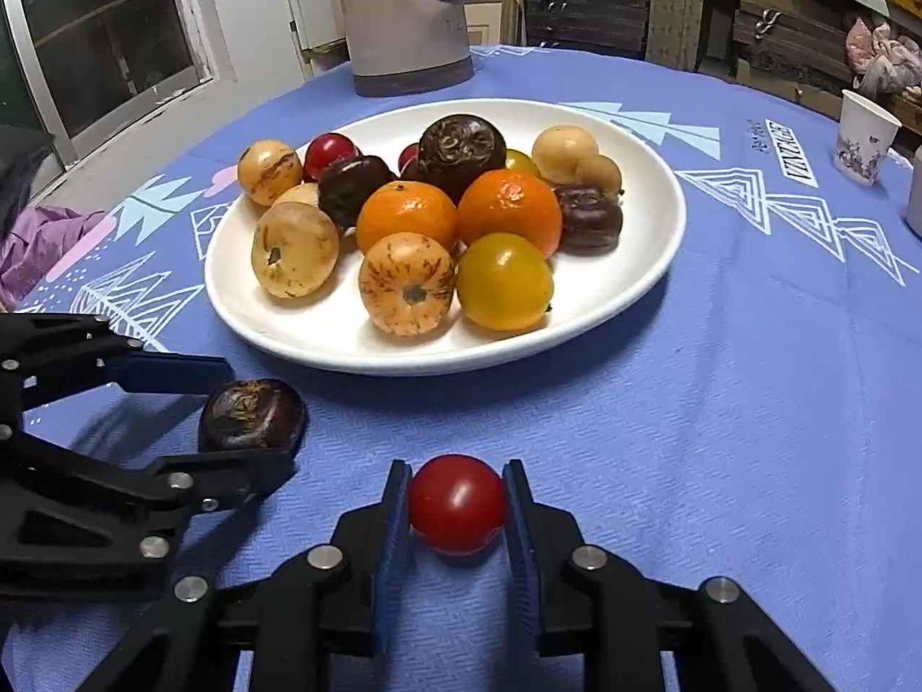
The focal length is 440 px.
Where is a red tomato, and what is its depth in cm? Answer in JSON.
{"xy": [455, 494], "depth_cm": 10.8}
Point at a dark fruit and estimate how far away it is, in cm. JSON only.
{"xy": [459, 147], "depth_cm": 18.5}
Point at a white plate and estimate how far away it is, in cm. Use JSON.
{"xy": [327, 332], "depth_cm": 19.2}
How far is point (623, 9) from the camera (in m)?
0.915
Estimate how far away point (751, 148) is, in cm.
30.1
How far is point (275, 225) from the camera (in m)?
0.183
